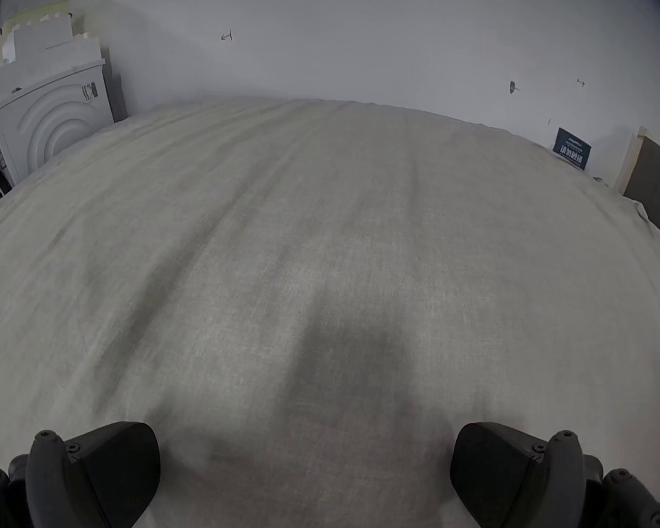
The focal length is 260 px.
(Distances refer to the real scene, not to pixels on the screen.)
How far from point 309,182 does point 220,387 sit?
0.535 feet

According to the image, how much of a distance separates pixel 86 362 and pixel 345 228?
0.159 metres

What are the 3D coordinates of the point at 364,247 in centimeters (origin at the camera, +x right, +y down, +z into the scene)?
(1.9, -0.9, 14.5)

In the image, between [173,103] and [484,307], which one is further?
[173,103]

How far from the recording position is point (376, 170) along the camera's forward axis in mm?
229

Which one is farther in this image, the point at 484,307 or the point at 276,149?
the point at 276,149

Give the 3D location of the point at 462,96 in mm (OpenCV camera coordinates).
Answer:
(444, -563, 689)

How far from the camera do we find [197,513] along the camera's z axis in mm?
48

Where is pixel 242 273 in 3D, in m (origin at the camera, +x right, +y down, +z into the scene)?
(-0.044, 0.004, 0.125)

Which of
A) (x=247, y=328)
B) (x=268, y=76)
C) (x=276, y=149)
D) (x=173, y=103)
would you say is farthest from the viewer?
(x=173, y=103)

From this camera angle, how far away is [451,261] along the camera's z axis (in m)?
0.143

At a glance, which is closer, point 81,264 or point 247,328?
point 247,328

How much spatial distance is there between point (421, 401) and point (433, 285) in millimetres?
62

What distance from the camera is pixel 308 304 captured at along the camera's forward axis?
0.375 feet

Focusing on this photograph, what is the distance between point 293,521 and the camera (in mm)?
52

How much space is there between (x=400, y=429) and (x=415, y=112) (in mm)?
761

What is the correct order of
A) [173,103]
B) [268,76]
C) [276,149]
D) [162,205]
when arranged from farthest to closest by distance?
[173,103] → [268,76] → [276,149] → [162,205]

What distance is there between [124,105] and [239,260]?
1.439 m

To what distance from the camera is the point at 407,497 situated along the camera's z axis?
0.059m

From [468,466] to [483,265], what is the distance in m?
0.117

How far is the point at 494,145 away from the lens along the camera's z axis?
0.441m

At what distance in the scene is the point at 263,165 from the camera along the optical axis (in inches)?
8.91

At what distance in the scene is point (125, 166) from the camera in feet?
0.843
